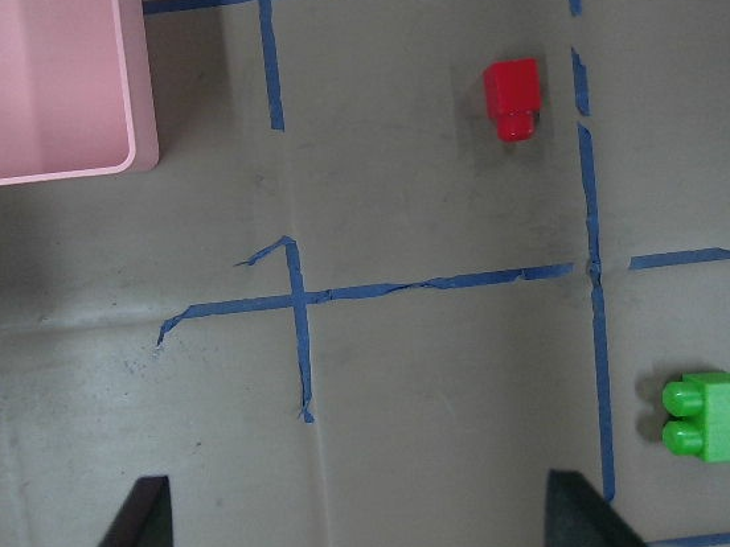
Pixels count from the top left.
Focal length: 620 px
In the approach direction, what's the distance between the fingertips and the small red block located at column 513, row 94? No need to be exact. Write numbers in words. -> Thirty centimetres.
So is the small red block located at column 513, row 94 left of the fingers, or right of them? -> Right.
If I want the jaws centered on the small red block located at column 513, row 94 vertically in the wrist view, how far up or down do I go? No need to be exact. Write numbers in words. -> Fifteen centimetres up.
